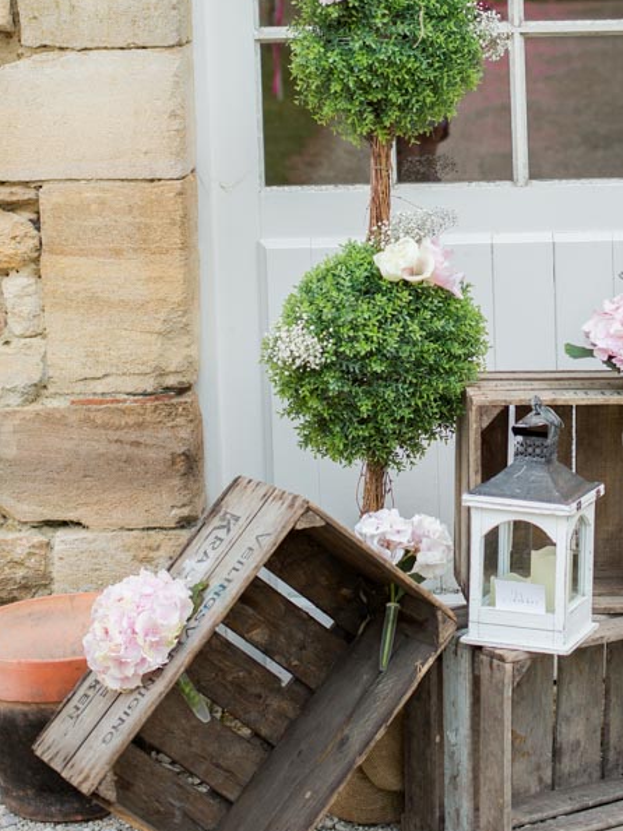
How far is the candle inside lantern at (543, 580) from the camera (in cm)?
265.6
